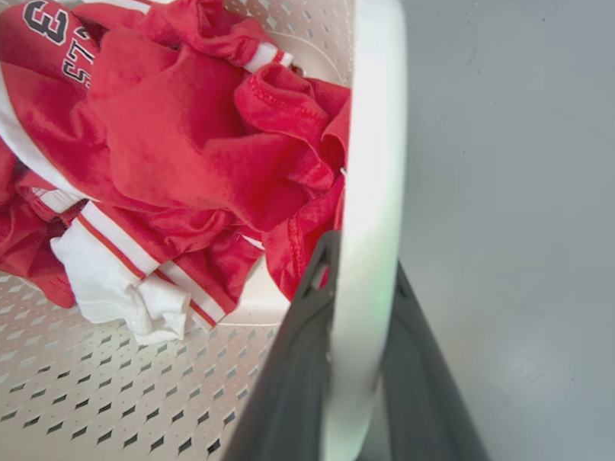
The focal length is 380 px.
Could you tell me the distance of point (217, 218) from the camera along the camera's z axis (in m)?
0.198

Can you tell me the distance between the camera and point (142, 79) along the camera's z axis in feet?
0.523

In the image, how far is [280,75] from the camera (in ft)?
0.568

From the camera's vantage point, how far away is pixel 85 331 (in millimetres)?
232

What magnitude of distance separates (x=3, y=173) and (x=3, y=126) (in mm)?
39

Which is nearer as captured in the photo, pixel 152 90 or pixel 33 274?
pixel 152 90

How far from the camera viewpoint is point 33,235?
0.225 metres

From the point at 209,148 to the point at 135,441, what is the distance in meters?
0.141

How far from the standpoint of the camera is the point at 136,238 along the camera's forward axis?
0.200 metres

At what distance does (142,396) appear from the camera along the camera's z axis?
0.198 metres

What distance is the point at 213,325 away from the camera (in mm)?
230

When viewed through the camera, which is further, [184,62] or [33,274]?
[33,274]

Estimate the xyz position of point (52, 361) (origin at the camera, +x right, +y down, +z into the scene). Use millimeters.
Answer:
(-137, 71, 217)

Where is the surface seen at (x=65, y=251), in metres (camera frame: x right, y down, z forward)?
(-0.126, 0.011, 0.208)

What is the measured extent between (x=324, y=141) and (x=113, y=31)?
0.332 ft

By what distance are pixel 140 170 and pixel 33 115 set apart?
5.6 cm

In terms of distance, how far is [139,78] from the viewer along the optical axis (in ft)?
0.527

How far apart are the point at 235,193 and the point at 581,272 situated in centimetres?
27.6

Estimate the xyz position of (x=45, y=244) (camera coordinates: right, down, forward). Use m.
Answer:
(-0.150, 0.008, 0.229)

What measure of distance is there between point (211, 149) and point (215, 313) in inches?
4.38
